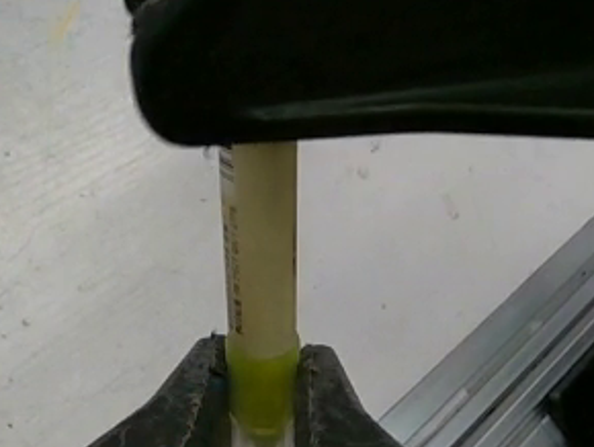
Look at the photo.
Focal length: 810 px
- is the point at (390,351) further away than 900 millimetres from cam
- No.
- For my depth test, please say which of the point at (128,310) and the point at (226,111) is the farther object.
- The point at (128,310).
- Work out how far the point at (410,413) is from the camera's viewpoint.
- Approximately 391 millimetres.
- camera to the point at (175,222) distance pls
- Approximately 365 millimetres.
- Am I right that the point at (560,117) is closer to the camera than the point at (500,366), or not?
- Yes.
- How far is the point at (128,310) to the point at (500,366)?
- Approximately 196 millimetres.
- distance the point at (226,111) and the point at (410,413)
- Approximately 329 millimetres.
